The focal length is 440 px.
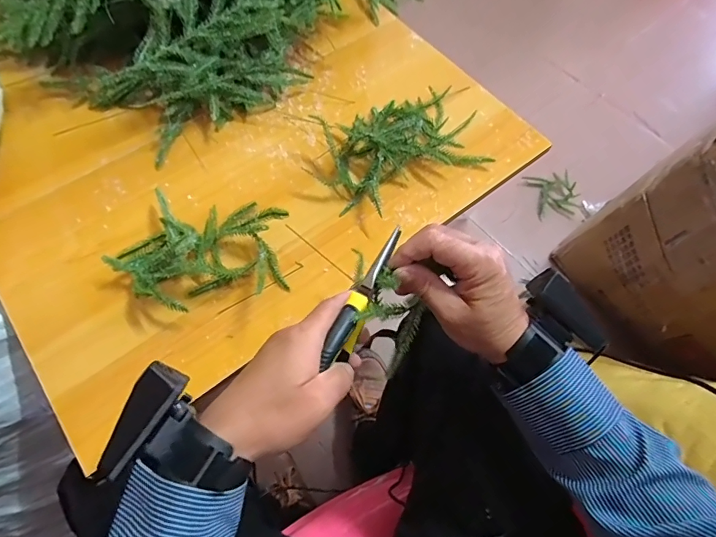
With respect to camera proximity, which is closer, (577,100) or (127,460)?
(127,460)

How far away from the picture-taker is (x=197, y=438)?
262mm

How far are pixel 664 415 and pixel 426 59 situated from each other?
0.548 meters

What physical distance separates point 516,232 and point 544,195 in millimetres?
144

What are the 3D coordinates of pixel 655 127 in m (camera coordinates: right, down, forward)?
(0.795, -0.378, 1.189)

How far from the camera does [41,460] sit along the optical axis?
1.738 ft

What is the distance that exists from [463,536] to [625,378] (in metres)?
0.371

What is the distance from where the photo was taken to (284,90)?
566mm

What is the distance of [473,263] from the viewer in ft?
1.082

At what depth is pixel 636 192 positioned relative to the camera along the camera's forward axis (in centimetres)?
79.6

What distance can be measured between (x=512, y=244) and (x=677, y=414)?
1.804 ft

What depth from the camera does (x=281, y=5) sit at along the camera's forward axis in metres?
0.518

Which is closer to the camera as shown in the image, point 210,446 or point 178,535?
point 210,446

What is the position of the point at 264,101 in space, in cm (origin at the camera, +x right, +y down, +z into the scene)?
(-11.4, -20.3, 54.0)

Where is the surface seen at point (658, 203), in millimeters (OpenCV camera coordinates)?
(487, -106, 720)

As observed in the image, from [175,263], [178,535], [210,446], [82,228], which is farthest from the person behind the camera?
[82,228]

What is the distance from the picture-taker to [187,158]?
1.692 feet

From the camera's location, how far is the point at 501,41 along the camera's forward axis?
5.922ft

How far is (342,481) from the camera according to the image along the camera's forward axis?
0.808m

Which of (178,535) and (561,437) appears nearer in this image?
(178,535)

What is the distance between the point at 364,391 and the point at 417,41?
577 millimetres

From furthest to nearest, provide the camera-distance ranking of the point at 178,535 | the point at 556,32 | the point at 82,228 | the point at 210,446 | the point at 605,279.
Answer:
the point at 556,32
the point at 605,279
the point at 82,228
the point at 178,535
the point at 210,446

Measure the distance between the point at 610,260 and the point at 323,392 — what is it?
738mm
